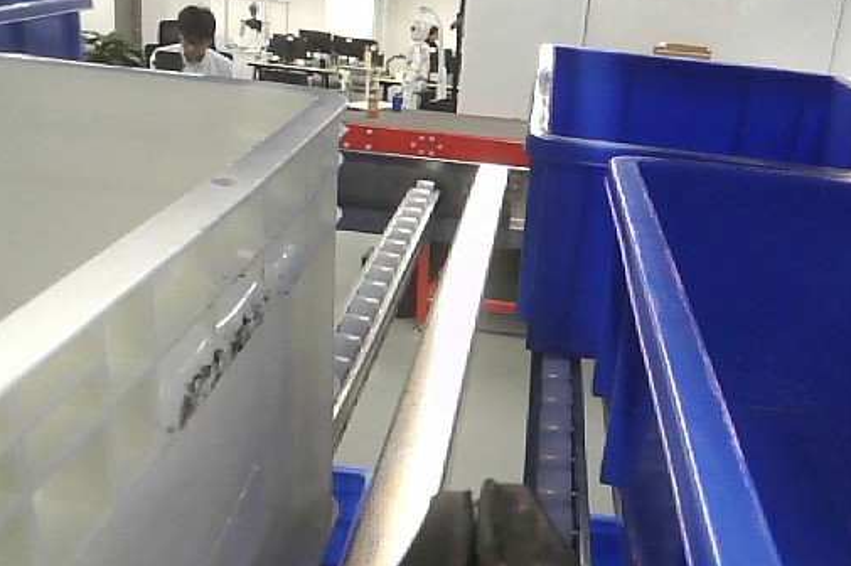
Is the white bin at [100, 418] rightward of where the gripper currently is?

No.

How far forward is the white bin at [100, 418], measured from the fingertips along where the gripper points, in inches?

2.0 in.

